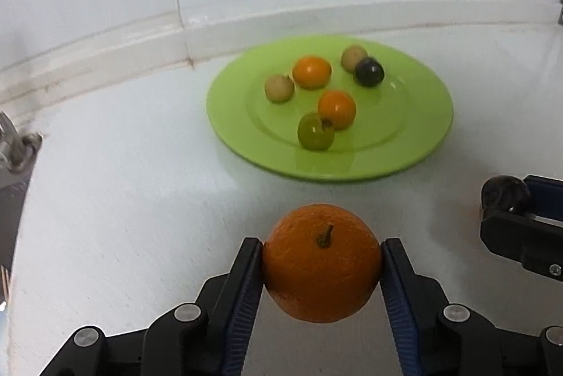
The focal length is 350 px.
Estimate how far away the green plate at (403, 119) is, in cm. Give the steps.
Actual size ≈ 21.2 cm
Edges: (207, 108), (452, 108)
Apparent size = 452 - 207 = 245 px
Distance = focal length · actual size / apparent size = 350 · 21.2 / 245 = 30.3 cm
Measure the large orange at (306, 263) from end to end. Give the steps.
Actual size ≈ 3.8 cm
Edges: (263, 263), (380, 263)
Apparent size = 380 - 263 = 117 px
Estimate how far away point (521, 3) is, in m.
0.51
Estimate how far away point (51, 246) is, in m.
0.20
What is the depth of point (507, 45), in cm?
45.6
